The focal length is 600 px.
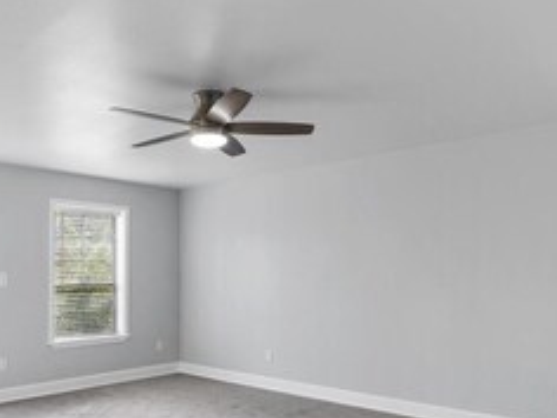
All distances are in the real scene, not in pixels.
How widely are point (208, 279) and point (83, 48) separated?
14.9ft

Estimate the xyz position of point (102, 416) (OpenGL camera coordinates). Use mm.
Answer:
(-1610, -1894, -5130)

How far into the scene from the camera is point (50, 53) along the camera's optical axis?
318 centimetres

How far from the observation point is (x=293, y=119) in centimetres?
463

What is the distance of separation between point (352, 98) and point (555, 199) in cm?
191

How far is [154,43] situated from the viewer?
122 inches

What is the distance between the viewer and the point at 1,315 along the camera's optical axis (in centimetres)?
574

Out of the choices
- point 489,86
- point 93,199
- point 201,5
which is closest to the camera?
point 201,5

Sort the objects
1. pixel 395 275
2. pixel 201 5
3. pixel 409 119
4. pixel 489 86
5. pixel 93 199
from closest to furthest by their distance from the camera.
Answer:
pixel 201 5 < pixel 489 86 < pixel 409 119 < pixel 395 275 < pixel 93 199

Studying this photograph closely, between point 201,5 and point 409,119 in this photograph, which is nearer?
point 201,5

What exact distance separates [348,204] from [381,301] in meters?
1.02

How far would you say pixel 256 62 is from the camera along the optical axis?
3.41m

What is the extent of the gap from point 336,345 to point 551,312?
6.72 ft

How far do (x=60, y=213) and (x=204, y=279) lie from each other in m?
1.91

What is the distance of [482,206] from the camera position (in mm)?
5235

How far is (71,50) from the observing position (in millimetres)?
3161

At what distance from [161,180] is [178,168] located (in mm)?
834

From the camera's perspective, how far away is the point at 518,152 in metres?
5.08

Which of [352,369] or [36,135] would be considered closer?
[36,135]

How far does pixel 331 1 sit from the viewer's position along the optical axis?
275 centimetres

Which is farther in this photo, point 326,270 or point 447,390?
point 326,270

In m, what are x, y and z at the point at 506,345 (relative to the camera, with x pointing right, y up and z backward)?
(1.82, -1.14, -4.96)

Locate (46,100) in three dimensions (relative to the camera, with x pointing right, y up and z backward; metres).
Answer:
(-1.55, 0.69, -3.94)
